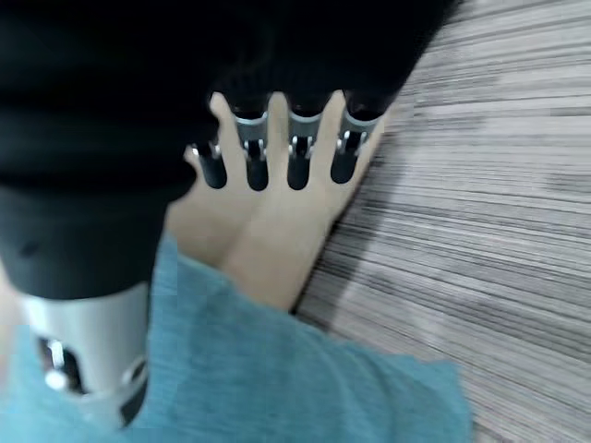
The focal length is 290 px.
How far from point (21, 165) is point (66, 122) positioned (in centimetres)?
1.0

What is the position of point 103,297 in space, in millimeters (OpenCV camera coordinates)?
(-37, 13, 61)

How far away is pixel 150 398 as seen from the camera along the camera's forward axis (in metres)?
0.11

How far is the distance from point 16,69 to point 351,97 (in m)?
0.08

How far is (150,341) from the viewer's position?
11.8 cm

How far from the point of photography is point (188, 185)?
0.200 ft

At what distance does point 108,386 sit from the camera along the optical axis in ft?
0.23

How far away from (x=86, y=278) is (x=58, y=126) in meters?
0.03

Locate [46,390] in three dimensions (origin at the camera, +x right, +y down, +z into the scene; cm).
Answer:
(-8.5, 5.6, 10.5)

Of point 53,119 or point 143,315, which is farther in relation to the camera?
point 143,315

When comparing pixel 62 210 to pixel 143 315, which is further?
pixel 143 315

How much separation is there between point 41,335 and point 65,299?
0.036 ft

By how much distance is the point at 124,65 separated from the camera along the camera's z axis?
43mm

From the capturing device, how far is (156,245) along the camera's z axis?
0.07m

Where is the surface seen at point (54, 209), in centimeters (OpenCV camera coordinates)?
(-3.7, -0.4, 4.8)

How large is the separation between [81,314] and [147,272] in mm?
14

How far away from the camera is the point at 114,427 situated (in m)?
0.08

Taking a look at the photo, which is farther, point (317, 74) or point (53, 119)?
point (317, 74)

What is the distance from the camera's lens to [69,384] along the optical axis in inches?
2.55

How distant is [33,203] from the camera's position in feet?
0.15
